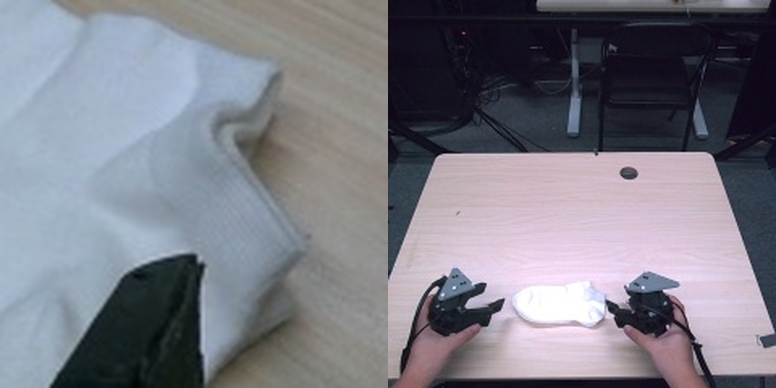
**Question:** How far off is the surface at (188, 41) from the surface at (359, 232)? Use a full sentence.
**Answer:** The distance from the surface at (359, 232) to the surface at (188, 41) is 5.8 cm.

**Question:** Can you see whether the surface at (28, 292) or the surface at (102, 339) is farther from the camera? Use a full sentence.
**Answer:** Checking the surface at (28, 292) against the surface at (102, 339), the farther from the camera turns out to be the surface at (28, 292).

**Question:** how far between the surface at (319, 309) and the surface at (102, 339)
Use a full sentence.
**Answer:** A string stretched from the surface at (319, 309) to the surface at (102, 339) would measure 7.3 cm.

